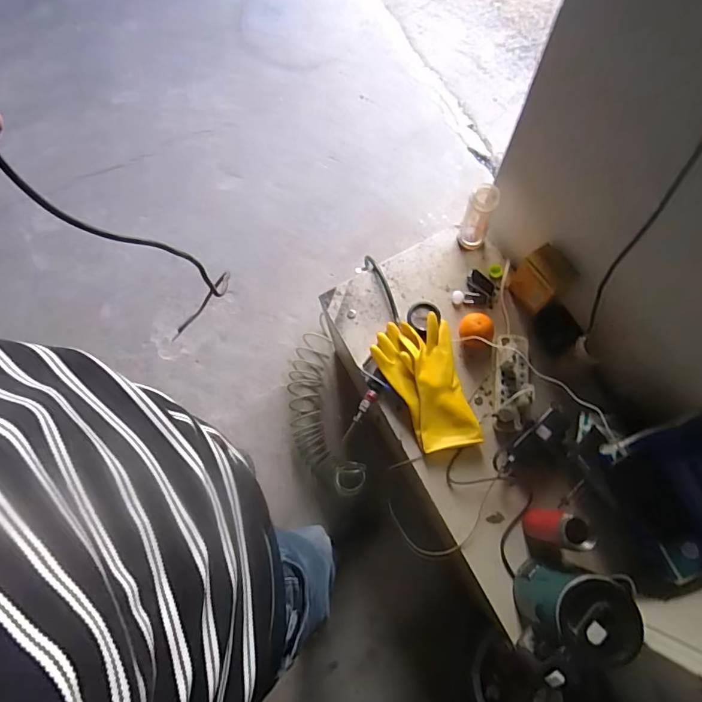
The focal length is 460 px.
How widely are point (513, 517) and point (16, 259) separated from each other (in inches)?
65.72

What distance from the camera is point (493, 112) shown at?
4.721 feet

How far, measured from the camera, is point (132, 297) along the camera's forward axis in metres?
1.446

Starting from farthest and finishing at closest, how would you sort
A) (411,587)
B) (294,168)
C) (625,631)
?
1. (294,168)
2. (411,587)
3. (625,631)

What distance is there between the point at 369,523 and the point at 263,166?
113.0 cm

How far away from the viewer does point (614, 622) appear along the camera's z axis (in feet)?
2.026

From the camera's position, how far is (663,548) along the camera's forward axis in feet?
2.242

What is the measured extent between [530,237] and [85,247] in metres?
1.337

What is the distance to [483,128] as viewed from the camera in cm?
144.4

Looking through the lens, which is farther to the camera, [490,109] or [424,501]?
[490,109]

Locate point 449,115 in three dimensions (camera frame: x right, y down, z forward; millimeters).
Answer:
(318, -758, 1472)

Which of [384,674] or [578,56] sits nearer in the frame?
[578,56]

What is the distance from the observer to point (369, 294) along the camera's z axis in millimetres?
954

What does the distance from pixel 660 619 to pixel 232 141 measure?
163.6 cm

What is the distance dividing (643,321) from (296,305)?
2.797ft

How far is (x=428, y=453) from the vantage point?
86.2 centimetres

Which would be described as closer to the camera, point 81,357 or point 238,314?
point 81,357

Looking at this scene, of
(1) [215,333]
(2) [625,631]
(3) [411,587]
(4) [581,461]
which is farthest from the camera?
(1) [215,333]

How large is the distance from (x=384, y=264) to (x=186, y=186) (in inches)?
34.30

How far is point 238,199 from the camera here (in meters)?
1.455

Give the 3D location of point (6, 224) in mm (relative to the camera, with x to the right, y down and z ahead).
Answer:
(-1119, -412, 1485)

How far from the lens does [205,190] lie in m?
1.477

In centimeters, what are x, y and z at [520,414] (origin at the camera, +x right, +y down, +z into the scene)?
(33.1, 12.3, 89.0)
